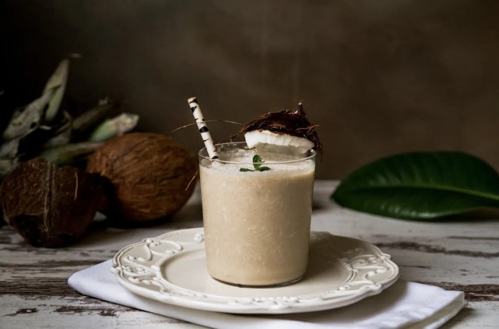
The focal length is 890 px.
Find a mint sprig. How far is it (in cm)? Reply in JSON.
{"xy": [256, 165], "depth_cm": 64.8}
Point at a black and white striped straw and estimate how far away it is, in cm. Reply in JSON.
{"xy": [203, 128], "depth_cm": 67.9}
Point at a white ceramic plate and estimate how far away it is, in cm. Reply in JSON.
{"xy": [199, 290], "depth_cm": 64.5}
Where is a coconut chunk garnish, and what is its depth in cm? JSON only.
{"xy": [282, 130], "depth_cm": 65.8}
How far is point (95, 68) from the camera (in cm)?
107.5
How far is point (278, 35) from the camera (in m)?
1.09
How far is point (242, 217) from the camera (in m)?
0.66
